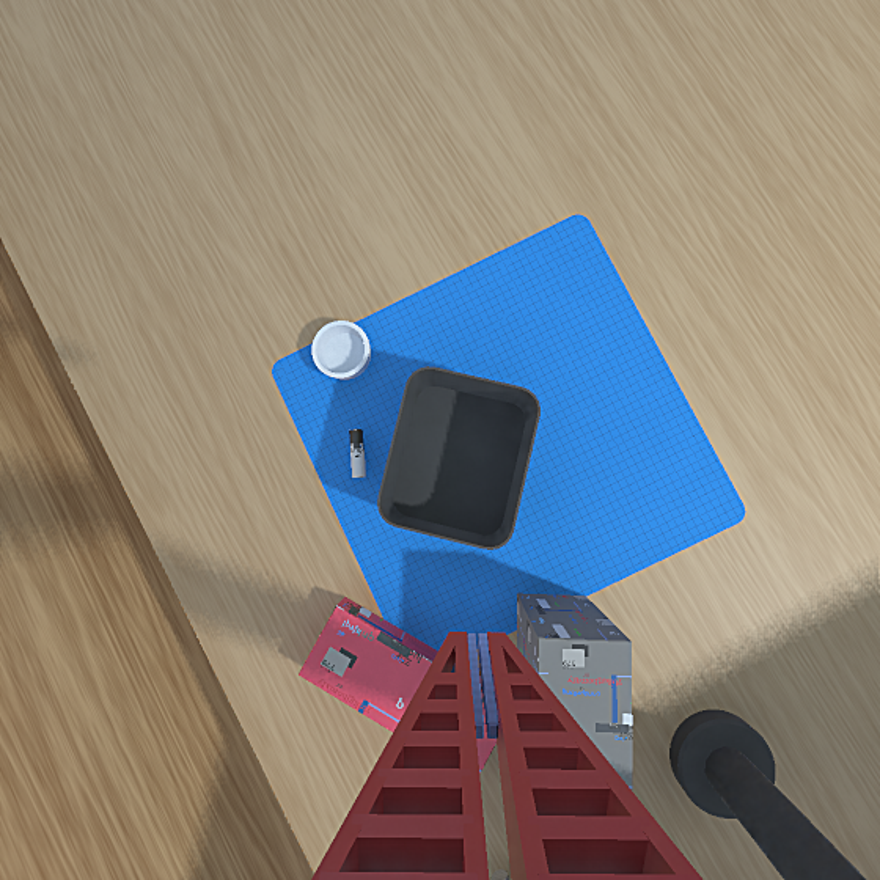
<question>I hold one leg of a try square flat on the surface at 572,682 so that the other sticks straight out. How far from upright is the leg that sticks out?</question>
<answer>0 deg</answer>
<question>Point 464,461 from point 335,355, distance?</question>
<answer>178 millimetres</answer>
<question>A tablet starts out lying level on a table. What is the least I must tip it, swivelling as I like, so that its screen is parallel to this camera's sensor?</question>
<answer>5 deg</answer>
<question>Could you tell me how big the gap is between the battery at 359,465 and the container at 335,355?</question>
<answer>53 millimetres</answer>
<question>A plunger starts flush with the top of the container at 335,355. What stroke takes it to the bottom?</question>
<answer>20 millimetres</answer>
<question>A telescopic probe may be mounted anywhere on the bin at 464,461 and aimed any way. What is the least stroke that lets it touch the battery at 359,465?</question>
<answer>30 millimetres</answer>
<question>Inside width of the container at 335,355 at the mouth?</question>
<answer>51 millimetres</answer>
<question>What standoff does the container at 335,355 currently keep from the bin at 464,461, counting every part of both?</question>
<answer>59 millimetres</answer>
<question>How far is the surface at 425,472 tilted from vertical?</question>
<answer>90 deg</answer>
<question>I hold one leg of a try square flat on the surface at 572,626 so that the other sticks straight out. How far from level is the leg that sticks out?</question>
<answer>0 deg</answer>
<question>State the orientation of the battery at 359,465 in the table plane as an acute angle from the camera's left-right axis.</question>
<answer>85 deg</answer>
